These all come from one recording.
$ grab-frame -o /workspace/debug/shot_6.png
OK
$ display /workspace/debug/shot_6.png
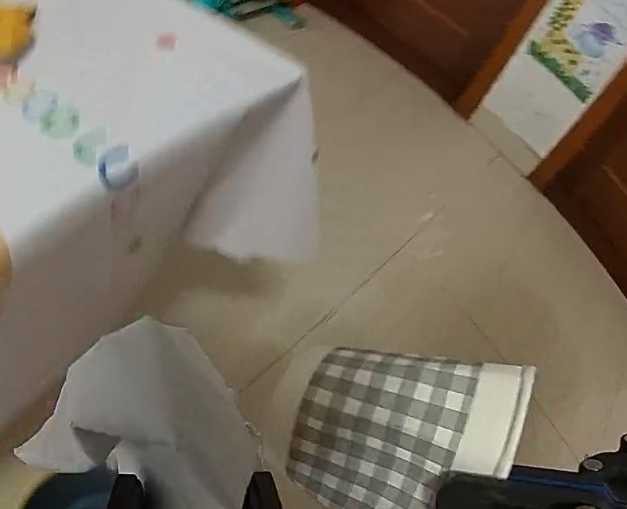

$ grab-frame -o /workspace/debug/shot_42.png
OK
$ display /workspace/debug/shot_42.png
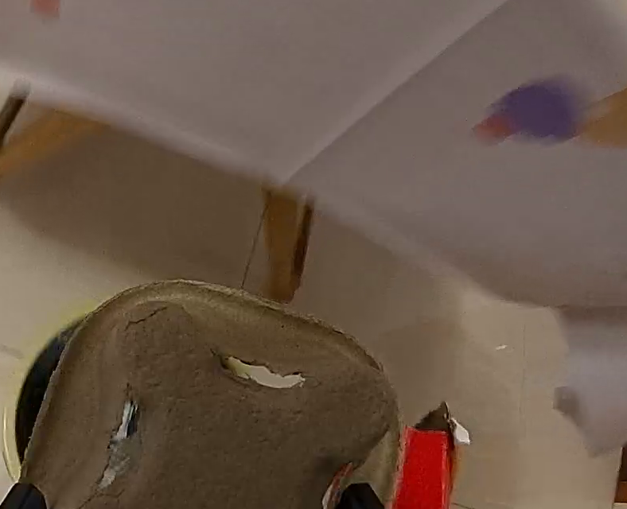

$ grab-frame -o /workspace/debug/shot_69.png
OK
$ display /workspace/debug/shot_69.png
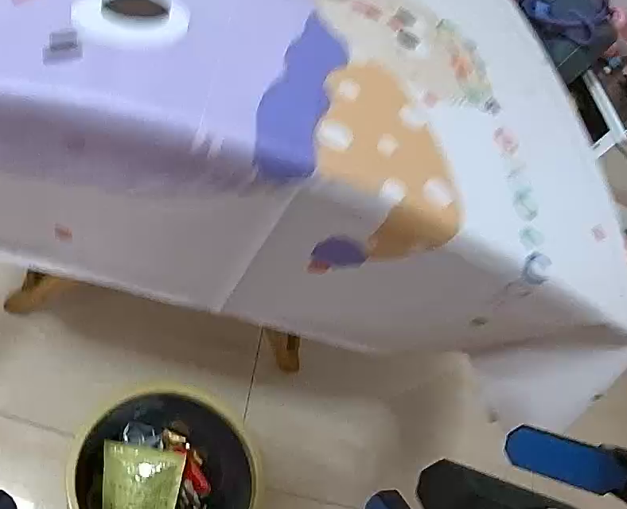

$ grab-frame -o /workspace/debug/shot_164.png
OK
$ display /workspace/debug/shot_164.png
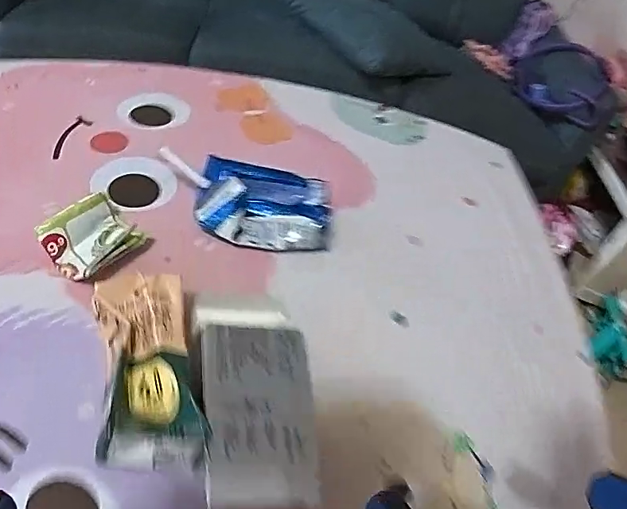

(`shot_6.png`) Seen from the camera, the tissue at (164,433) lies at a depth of 4 in.
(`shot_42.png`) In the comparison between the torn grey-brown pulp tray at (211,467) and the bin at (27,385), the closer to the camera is the torn grey-brown pulp tray.
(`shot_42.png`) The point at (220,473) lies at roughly 3 in from the camera.
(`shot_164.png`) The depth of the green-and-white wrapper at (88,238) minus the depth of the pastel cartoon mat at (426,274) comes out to -4 in.
